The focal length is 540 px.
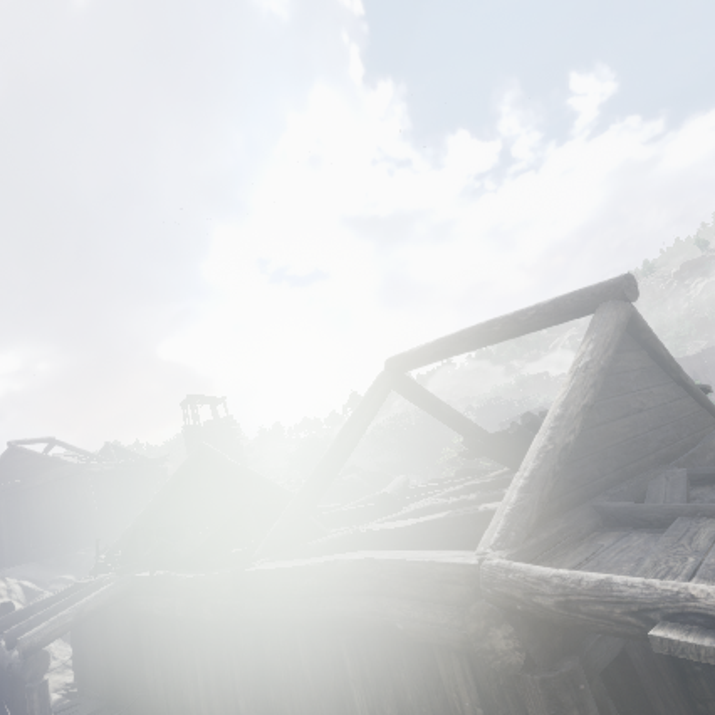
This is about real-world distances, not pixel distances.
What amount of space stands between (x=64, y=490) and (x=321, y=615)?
34560 millimetres

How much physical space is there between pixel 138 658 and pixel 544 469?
9664 mm

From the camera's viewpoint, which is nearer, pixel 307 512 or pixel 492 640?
pixel 492 640

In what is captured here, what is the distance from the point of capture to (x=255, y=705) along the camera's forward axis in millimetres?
7442

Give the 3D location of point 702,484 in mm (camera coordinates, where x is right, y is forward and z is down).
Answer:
(4508, 7733, 1745)

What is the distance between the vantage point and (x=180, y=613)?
9.26 metres

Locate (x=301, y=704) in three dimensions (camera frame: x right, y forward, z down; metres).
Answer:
(-0.78, 6.91, 4.69)

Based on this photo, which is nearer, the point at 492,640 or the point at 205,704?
the point at 492,640

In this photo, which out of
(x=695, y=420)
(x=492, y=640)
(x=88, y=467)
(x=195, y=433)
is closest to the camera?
(x=492, y=640)

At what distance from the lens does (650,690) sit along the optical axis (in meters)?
5.53

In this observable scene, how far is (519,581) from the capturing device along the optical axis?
4.67 metres

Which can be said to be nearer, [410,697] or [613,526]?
[410,697]

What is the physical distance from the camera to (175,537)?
13.2 meters

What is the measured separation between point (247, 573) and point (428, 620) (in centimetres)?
351

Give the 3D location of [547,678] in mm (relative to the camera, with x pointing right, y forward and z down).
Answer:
(1529, 4500, 2666)

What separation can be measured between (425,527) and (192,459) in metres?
11.7

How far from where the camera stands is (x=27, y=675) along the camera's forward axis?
30.5 ft

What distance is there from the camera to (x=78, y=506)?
3386 centimetres

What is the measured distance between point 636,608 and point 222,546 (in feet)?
27.6

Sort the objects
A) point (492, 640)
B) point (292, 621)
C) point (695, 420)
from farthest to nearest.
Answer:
point (695, 420) > point (292, 621) > point (492, 640)

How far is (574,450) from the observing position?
6747 mm

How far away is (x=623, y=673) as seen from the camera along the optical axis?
18.5 feet

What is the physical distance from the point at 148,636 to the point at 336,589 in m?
6.43
